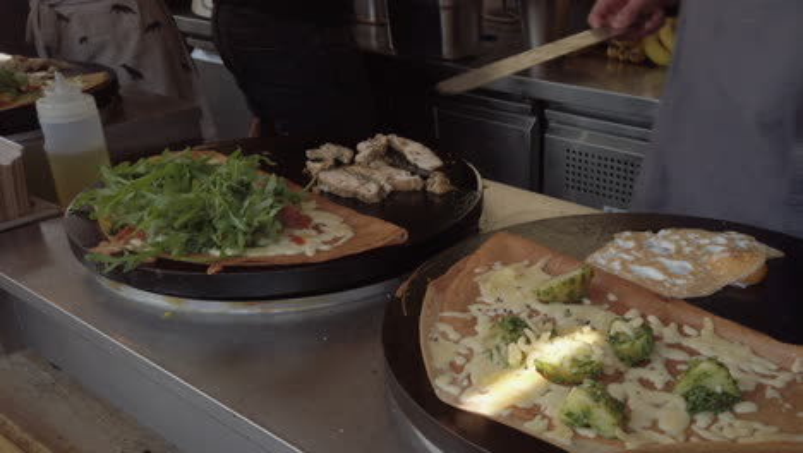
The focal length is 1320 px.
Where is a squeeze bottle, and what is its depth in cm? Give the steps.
Location: (71, 138)
Edge pixels: (59, 72), (78, 193)
Span in pixels = sqrt((78 - 59)^2 + (193 - 72)^2) = 122 px
True span ≈ 15.1 cm
Depth = focal length * true span / span in pixels = 1320 * 15.1 / 122 = 163.4 cm
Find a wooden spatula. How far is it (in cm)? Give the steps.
Location: (522, 60)
Edge pixels: (438, 91), (615, 31)
Span in pixels = sqrt((615 - 438)^2 + (91 - 31)^2) = 187 px
True span ≈ 23.0 cm
Depth = focal length * true span / span in pixels = 1320 * 23.0 / 187 = 162.4 cm
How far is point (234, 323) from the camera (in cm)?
137.6
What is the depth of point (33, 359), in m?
1.605
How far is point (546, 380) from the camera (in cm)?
118.9
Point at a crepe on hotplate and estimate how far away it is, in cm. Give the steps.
Location: (283, 247)
Edge pixels: (78, 203), (404, 230)
Span in pixels = sqrt((404 - 78)^2 + (230 - 203)^2) = 327 px
True span ≈ 35.8 cm
Depth = focal length * true span / span in pixels = 1320 * 35.8 / 327 = 144.5 cm
